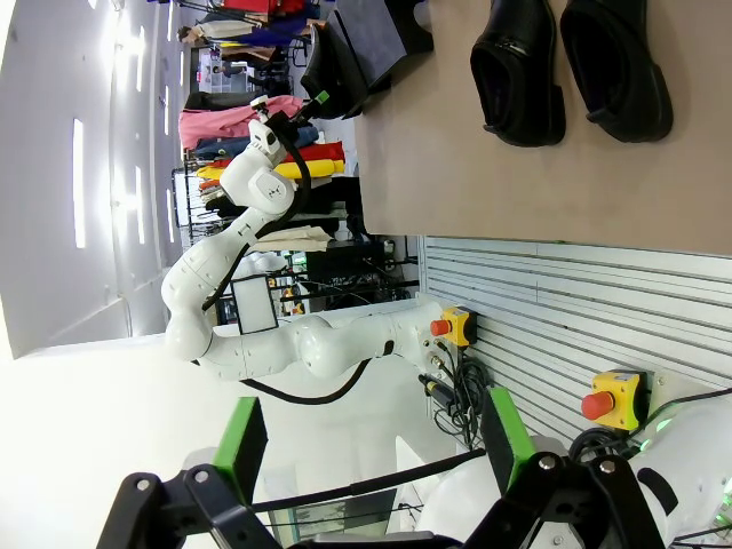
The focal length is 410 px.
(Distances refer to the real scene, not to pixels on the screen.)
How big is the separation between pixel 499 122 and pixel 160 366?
4.760ft

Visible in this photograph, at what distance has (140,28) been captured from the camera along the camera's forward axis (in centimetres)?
406.6

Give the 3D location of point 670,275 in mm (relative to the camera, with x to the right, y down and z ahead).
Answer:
(411, -10, 458)

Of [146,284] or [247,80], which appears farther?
[247,80]

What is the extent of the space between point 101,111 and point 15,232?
193.0 centimetres

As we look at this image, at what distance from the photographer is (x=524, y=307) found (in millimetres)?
790

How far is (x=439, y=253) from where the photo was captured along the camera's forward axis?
3.628 ft

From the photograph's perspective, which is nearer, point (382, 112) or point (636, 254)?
point (636, 254)

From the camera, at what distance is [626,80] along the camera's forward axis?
277mm

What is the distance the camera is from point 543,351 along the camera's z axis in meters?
0.746

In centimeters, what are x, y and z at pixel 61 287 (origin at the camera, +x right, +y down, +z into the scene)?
(-257.3, 4.3, 282.3)

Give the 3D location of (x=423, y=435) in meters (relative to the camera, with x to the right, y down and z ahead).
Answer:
(0.177, 0.482, 1.244)

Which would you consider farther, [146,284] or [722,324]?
[146,284]

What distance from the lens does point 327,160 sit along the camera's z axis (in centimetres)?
219.1

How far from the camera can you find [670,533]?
0.903ft

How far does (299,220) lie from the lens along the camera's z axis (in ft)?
7.511

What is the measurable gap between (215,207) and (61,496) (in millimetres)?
1647

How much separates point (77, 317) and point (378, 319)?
3.255 metres

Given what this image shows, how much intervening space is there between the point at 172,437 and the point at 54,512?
0.735m

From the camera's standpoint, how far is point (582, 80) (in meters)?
0.328

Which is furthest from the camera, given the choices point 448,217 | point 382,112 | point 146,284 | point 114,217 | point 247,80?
point 247,80

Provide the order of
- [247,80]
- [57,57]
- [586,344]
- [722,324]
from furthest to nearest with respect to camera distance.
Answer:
[247,80], [57,57], [586,344], [722,324]

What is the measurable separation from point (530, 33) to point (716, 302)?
0.405m
